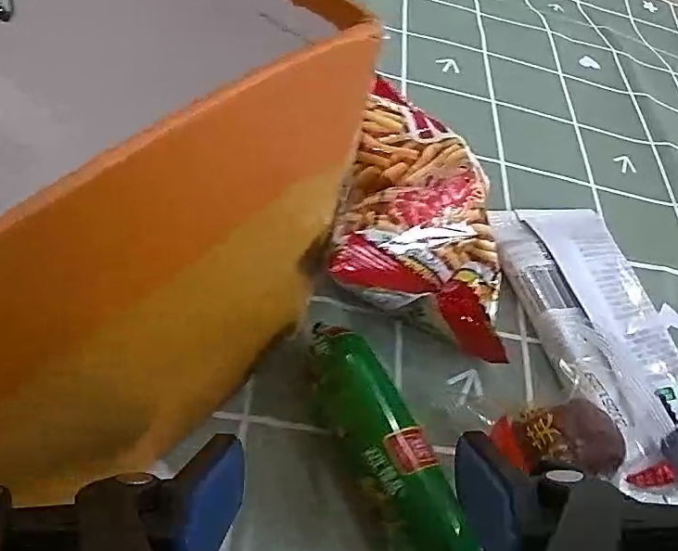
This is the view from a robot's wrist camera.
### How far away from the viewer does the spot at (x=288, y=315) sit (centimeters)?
~20.5 cm

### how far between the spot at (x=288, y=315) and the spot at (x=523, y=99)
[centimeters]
~21.1 cm

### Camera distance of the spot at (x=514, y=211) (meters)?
~0.287 m

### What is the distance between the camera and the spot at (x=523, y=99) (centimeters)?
~35.0 cm

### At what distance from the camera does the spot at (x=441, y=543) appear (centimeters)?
~16.9 cm

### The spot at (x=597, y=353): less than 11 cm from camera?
no

